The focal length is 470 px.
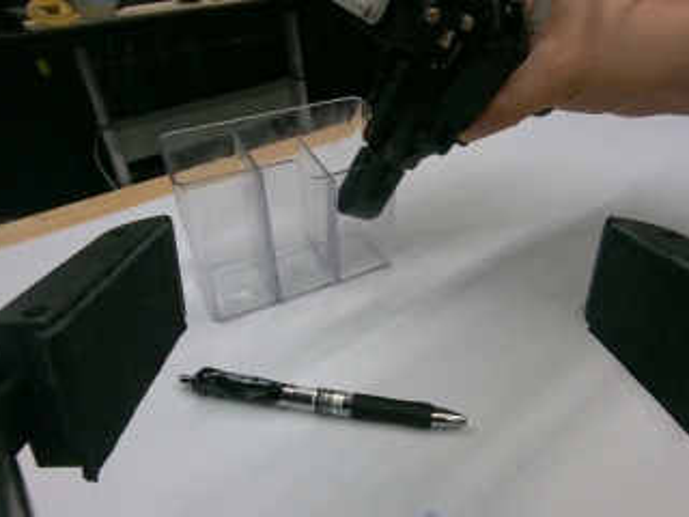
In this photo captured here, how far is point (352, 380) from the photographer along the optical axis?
0.253 m

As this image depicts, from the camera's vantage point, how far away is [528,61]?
238 millimetres

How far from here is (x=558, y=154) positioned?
47.3 centimetres

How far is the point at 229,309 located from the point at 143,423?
0.085 m

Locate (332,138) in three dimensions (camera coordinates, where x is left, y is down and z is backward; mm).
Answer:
(8, -81, -317)

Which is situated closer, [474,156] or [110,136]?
[474,156]

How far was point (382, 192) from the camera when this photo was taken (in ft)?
0.903

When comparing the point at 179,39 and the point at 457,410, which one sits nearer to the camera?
the point at 457,410

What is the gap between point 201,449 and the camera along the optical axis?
0.224 metres

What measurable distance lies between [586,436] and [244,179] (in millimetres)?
213

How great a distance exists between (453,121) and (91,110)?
1779 mm

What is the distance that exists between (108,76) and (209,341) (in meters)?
1.924

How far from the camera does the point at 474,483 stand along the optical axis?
0.200 m

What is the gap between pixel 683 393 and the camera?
0.075m

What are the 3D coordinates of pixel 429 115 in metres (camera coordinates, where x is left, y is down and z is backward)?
(-0.043, -0.072, -0.234)

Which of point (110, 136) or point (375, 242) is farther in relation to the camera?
point (110, 136)

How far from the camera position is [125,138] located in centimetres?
169.6

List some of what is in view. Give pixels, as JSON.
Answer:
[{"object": "clear organizer", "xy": [274, 216]}]
